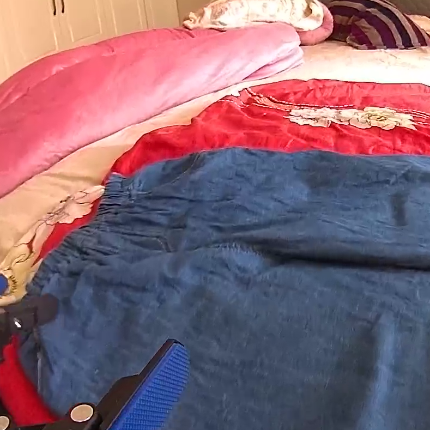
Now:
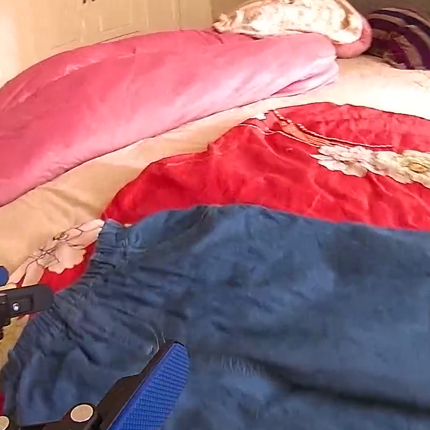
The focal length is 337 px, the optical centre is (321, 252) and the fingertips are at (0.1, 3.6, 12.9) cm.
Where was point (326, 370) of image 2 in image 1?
[306, 242]
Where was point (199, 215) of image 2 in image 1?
[192, 160]
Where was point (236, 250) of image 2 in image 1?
[226, 175]
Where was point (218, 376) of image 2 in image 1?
[218, 254]
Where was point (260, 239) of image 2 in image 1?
[245, 166]
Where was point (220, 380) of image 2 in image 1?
[219, 258]
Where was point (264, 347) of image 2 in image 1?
[254, 233]
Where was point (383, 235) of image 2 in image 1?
[347, 156]
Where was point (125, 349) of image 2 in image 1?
[135, 256]
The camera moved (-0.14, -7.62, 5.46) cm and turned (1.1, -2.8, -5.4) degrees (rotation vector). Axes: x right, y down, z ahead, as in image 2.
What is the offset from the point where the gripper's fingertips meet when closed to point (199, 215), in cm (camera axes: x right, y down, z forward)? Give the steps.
In image 1: (192, 160)
Lens distortion: too large to triangulate
Depth by eye ≈ 30.8 cm
Right of the camera ≈ -11.8 cm
Down from the camera ≈ -3.6 cm
Offset = (right, down, depth) - fingertips = (-11.8, -3.6, 30.8) - (0.1, 3.6, 12.9) = (-11.9, -7.2, 17.9) cm
If I closed now, would that point be between the fingertips? no
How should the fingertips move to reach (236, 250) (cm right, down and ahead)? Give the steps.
In image 1: (226, 175)
Lens distortion: too large to triangulate
Depth by eye ≈ 27.0 cm
Right of the camera = (x - centre x) * depth / focal length = (236 - 321) * 27.0 / 337 = -6.8 cm
Down from the camera = (y - centre y) * depth / focal length = (250 - 252) * 27.0 / 337 = -0.2 cm
Offset = (right, down, depth) - fingertips = (-6.8, -0.2, 27.0) - (0.1, 3.6, 12.9) = (-6.9, -3.8, 14.1) cm
If I closed now, would that point be between the fingertips? no
